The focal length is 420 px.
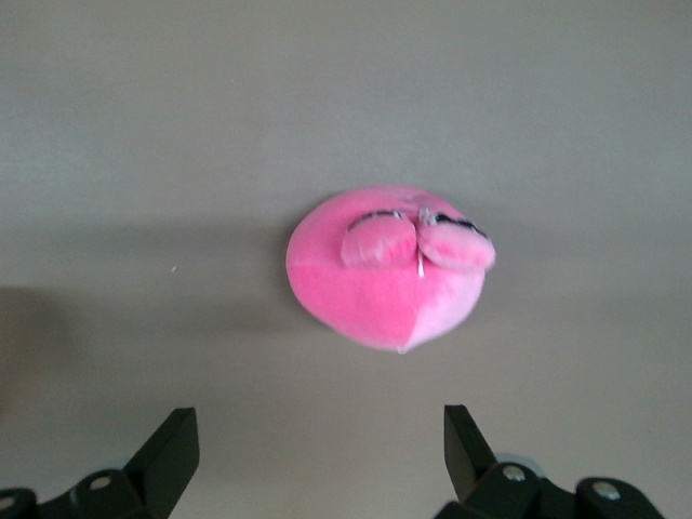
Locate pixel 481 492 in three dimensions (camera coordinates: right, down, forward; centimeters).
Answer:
(3.1, 5.5, 9.8)

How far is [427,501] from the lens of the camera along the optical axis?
20.36 inches

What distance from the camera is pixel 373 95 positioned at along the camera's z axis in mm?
434

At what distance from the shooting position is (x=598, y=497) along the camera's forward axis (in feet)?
0.302

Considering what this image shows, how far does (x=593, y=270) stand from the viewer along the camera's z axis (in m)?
0.479

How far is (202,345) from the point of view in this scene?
0.469 m

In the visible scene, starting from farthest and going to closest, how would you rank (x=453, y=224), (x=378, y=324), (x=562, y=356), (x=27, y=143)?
1. (x=562, y=356)
2. (x=27, y=143)
3. (x=378, y=324)
4. (x=453, y=224)

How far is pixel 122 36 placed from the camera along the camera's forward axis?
16.23 inches

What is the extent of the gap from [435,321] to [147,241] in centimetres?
31.4

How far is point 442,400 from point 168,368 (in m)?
0.320

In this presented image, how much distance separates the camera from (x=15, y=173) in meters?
0.428

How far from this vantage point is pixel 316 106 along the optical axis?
17.06 inches

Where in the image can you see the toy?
(387,270)

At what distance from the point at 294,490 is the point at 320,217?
1.137 ft

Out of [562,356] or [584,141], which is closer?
[584,141]

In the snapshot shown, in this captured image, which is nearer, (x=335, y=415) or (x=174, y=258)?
(x=174, y=258)

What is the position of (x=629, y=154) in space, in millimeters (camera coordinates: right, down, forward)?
(311, -119, 458)

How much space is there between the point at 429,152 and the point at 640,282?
293 mm
